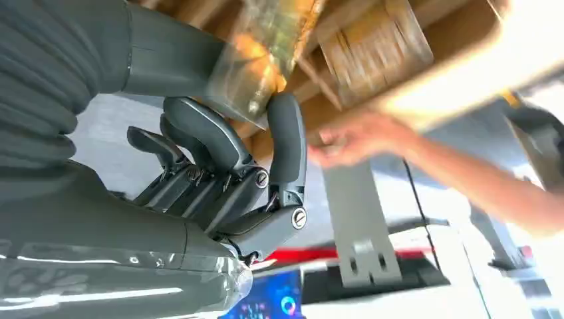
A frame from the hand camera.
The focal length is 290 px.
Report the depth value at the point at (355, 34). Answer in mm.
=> 173 mm
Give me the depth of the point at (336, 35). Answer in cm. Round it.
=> 18 cm
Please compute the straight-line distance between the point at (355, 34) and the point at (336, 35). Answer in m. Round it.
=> 0.01 m
